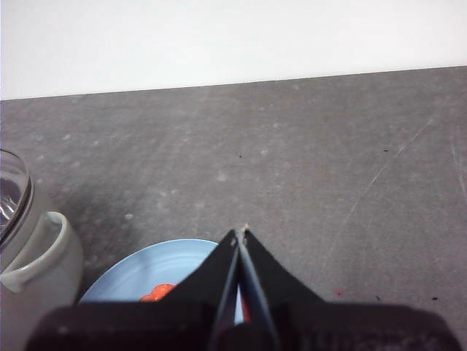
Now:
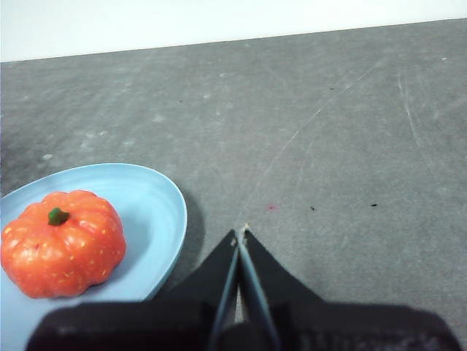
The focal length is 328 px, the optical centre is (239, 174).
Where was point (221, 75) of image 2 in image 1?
[275, 126]
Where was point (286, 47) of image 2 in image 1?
[335, 92]
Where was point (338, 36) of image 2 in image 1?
[387, 79]
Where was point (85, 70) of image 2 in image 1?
[145, 111]
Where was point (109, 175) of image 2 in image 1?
[191, 249]
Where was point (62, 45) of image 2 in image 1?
[120, 81]
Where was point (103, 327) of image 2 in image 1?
on the gripper
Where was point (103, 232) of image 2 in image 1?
hidden
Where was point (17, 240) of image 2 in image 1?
hidden
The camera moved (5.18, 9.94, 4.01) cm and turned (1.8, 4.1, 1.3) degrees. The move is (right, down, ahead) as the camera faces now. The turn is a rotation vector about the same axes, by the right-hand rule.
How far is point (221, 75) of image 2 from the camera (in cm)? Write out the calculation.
In image 1: (275, 126)
Lens distortion: small
Without the rotation = (275, 126) rotated by (-1.8, -4.1, -1.3) degrees = (250, 136)
Shift in y = 136 - 75 = 61 px
Pixels from centre = 136 - 174 = -38 px
Depth = (focal length * move down - pixels from centre * move ahead) / shift = (328 * 9.94 - (-38) * 4.01) / 61 = (3260.32 - (-152.38)) / 61 = 3412.7 / 61 = 55.9 cm
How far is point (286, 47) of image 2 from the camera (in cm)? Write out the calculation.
In image 1: (335, 92)
Lens distortion: small
Without the rotation = (335, 92) rotated by (-1.8, -4.1, -1.3) degrees = (308, 102)
Shift in y = 102 - 47 = 55 px
Pixels from centre = 102 - 174 = -72 px
Depth = (focal length * move down - pixels from centre * move ahead) / shift = (328 * 9.94 - (-72) * 4.01) / 55 = (3260.32 - (-288.72)) / 55 = 3549.04 / 55 = 64.5 cm
